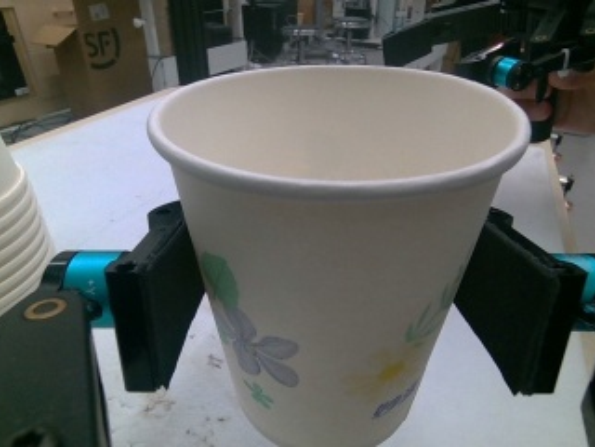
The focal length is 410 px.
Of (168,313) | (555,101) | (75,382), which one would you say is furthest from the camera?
(555,101)

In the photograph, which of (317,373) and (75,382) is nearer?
(75,382)

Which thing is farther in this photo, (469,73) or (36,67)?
(36,67)

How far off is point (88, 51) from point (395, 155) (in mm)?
2577

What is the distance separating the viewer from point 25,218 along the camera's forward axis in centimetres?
14.7

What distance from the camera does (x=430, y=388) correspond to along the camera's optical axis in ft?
0.606

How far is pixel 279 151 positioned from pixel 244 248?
1.73 inches

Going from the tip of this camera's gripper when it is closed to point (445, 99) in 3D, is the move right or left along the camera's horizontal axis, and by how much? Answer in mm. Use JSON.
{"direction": "right", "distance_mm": 25}

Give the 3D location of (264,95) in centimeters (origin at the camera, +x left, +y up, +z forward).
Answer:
(0.8, 3.0, 9.6)

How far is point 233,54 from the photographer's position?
2.508m

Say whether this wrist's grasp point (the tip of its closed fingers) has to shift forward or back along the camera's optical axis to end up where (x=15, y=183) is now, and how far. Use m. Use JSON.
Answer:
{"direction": "forward", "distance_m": 0.031}

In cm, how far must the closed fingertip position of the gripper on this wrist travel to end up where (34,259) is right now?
11.6

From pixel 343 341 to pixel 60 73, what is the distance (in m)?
2.830

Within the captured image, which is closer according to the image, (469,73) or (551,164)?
(469,73)

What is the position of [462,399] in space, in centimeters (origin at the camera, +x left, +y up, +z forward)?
(-7.3, -7.8, 18.0)

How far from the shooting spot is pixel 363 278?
0.062 meters

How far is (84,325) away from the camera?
2.32 inches

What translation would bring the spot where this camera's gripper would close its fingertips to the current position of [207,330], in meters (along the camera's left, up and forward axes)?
(0.055, -0.049, 0.098)

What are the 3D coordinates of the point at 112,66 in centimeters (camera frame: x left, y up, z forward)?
(108.3, 91.9, 232.4)

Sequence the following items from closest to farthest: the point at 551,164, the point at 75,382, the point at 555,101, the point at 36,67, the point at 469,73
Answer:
the point at 75,382
the point at 469,73
the point at 555,101
the point at 551,164
the point at 36,67

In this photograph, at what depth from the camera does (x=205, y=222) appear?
67 millimetres

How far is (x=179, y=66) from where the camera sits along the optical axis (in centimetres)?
134.5

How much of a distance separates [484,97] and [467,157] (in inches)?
0.47

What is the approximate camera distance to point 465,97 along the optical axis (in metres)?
0.084

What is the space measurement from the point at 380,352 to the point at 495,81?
0.642 feet

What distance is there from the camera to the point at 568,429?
0.170 meters

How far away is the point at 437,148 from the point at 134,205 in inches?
11.09
